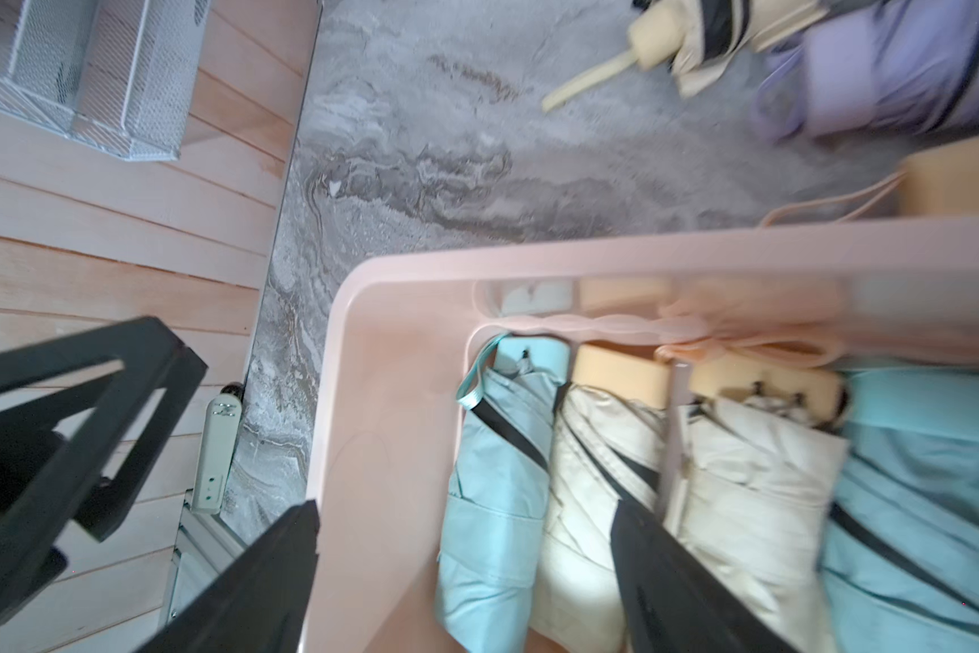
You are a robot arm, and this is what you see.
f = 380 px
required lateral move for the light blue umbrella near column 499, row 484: Right.
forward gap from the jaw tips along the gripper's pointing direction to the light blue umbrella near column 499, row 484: 8.5 cm.
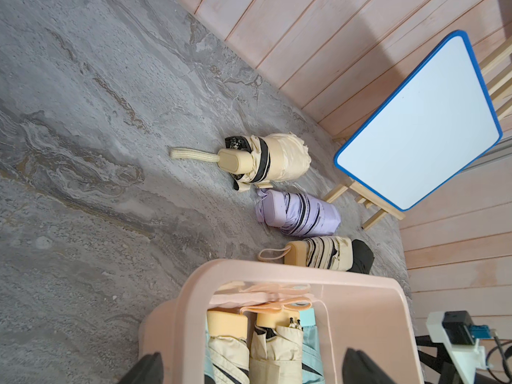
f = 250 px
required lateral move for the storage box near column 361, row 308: Right.
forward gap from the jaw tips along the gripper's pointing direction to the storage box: 16.9 cm.
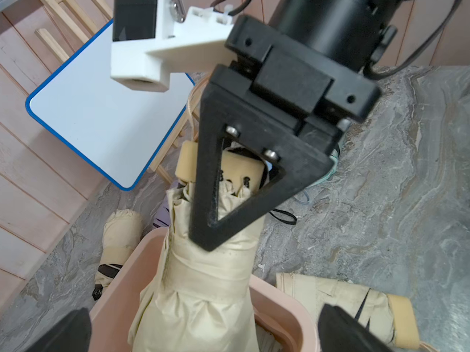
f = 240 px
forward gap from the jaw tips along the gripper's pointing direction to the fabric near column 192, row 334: 1.8 cm.
